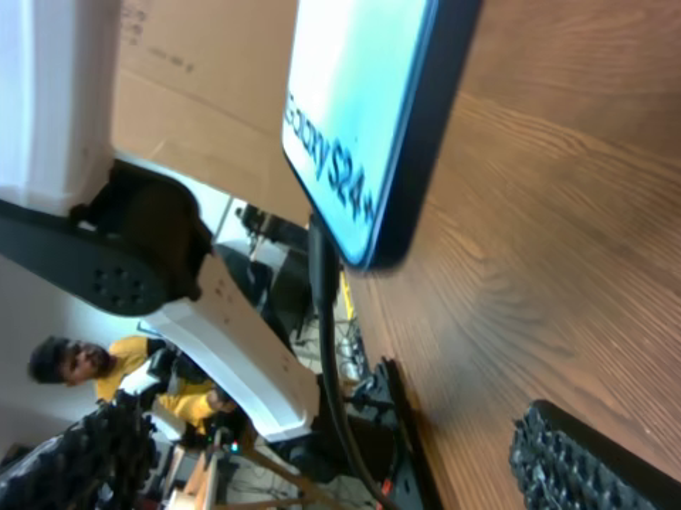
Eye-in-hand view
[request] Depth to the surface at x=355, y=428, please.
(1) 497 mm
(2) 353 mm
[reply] 1
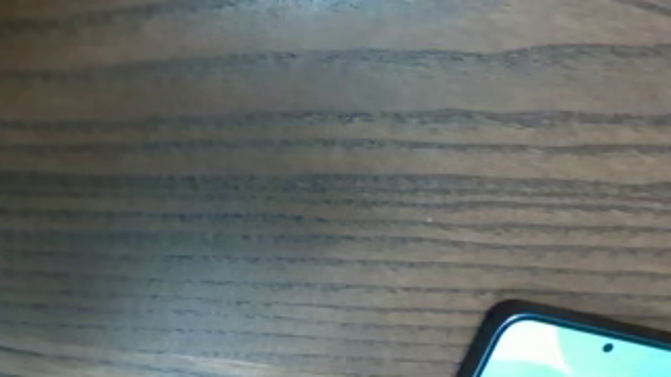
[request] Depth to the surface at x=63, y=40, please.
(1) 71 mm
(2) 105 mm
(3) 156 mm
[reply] 3
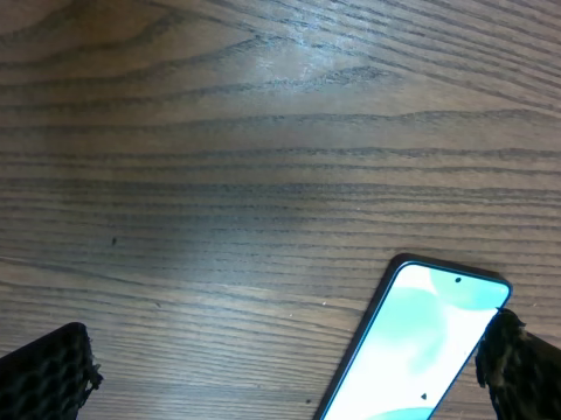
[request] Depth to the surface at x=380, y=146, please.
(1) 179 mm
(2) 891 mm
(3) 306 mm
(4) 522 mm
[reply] 1
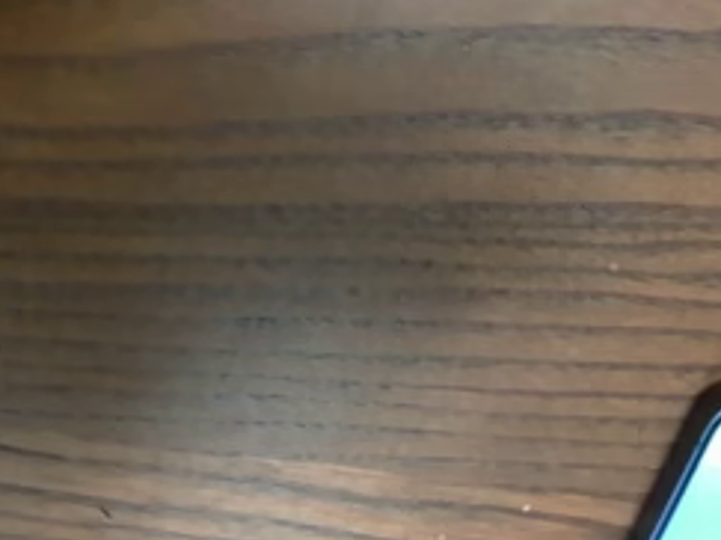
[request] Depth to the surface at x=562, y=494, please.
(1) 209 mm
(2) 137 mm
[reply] 1
